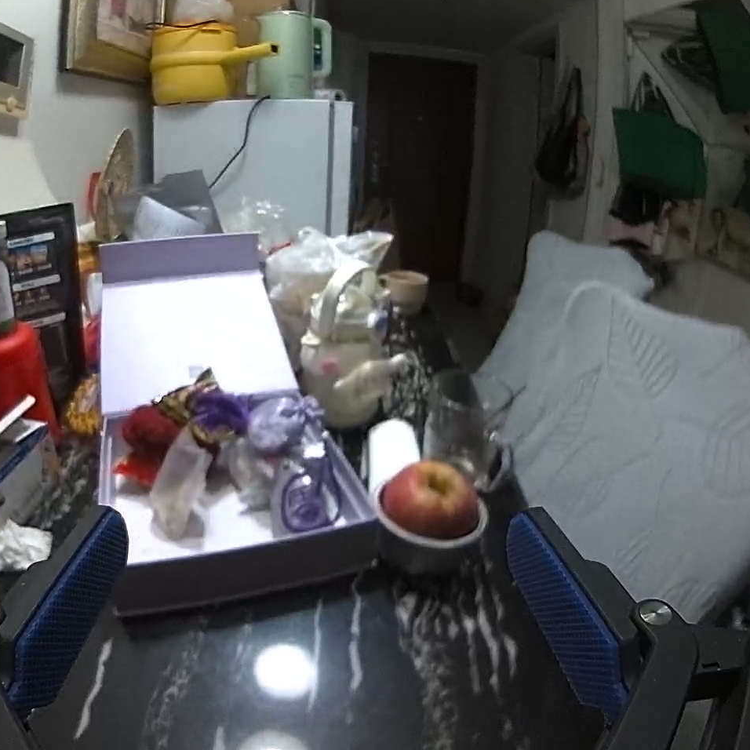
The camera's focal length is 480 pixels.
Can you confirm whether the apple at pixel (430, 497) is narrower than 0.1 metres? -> yes
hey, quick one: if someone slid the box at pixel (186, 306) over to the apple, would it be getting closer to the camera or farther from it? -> closer
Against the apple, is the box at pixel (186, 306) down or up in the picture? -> up
